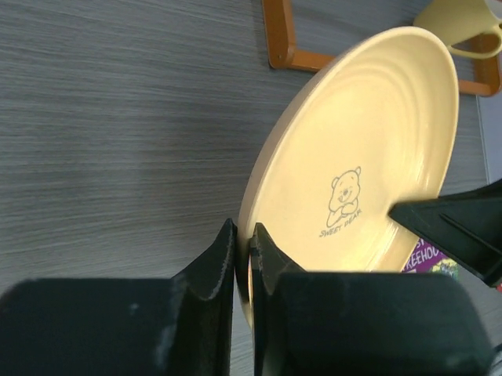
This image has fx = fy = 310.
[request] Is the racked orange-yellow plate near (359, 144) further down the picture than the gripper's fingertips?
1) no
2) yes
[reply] 1
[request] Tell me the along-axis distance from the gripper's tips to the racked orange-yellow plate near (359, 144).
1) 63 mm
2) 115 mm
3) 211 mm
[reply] 1
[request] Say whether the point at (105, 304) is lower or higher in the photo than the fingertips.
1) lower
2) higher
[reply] 1
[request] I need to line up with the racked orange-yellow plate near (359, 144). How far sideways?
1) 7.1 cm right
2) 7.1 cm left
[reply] 1
